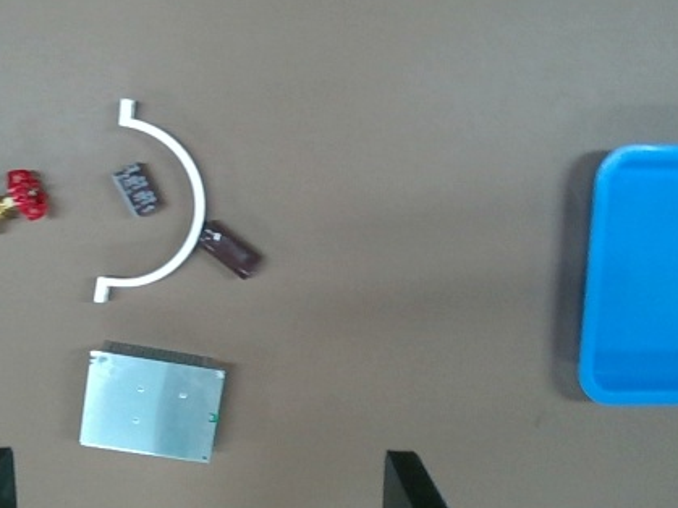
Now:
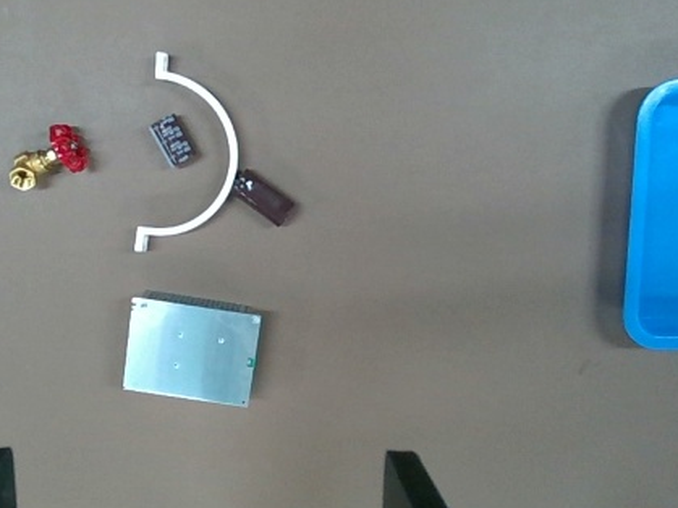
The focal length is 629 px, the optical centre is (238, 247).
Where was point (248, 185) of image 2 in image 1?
[215, 237]
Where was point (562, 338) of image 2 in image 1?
[520, 392]
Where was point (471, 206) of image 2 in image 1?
[436, 261]
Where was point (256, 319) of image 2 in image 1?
[219, 374]
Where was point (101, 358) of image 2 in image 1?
[56, 411]
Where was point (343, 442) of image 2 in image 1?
[305, 495]
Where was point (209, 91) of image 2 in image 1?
[176, 140]
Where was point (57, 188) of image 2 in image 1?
[13, 235]
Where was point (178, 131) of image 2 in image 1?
[143, 181]
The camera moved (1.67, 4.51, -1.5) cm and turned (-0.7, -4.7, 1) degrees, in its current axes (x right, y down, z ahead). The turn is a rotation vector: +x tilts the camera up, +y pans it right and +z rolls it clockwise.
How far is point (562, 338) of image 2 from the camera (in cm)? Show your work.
Same point in image 1: (520, 392)
Lens distortion: small
With the camera's turn undone = (520, 392) rotated by (0.7, 4.7, -1) degrees = (586, 384)
Shift in y = 384 - 338 = 46 px
Pixels from centre = 384 - 247 = 137 px
Depth = (focal length * move down - pixels from centre * move ahead) / shift = (629 * 4.51 - 137 * (-1.5)) / 46 = (2836.79 - (-205.5)) / 46 = 3042.29 / 46 = 66.1 cm
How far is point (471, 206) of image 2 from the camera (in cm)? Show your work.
Same point in image 1: (436, 261)
Lens distortion: small
With the camera's turn undone = (436, 261) rotated by (0.7, 4.7, -1) degrees = (494, 250)
Shift in y = 250 - 206 = 44 px
Pixels from centre = 250 - 247 = 3 px
Depth = (focal length * move down - pixels from centre * move ahead) / shift = (629 * 4.51 - 3 * (-1.5)) / 44 = (2836.79 - (-4.5)) / 44 = 2841.29 / 44 = 64.6 cm
